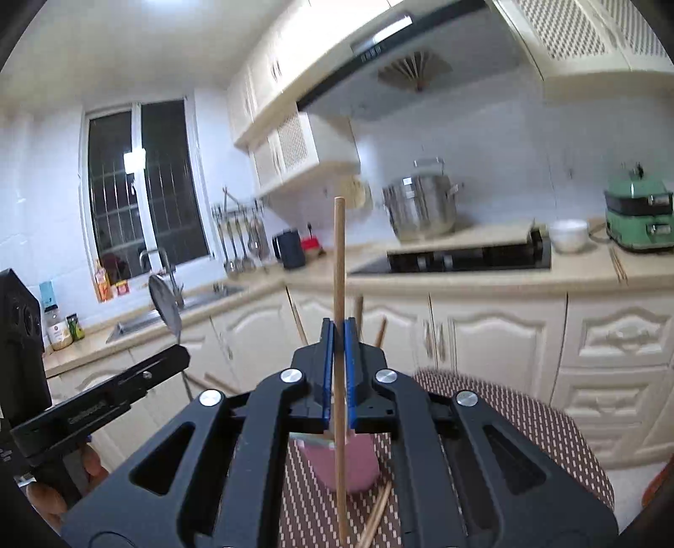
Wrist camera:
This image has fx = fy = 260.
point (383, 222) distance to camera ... 4.9 feet
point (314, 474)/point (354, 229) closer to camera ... point (314, 474)
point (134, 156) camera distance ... 4.2 feet
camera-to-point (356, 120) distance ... 4.6 feet
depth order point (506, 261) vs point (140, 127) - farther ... point (140, 127)
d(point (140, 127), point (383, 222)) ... 6.1 feet
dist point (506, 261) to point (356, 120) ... 3.9 feet
